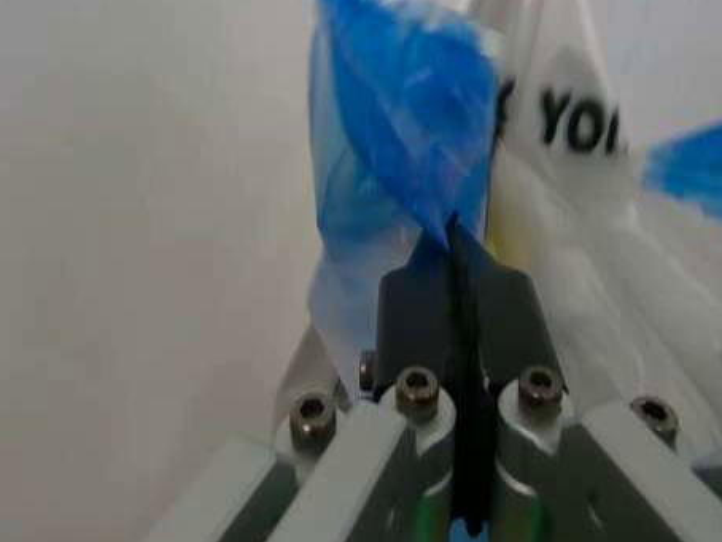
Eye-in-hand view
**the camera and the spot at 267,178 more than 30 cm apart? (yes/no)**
Yes

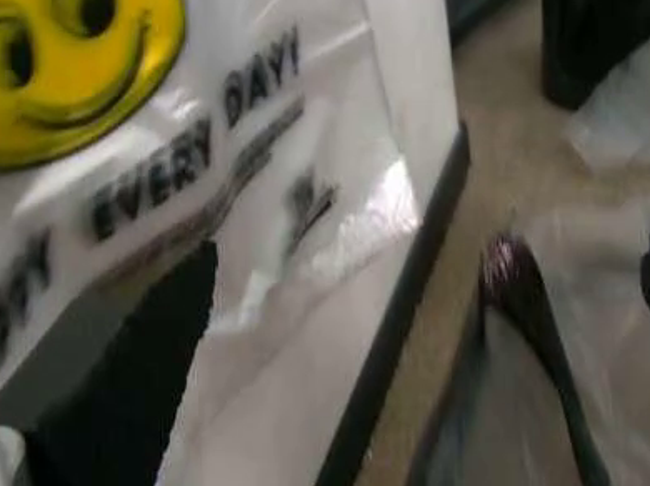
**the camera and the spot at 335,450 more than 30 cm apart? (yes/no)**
Yes

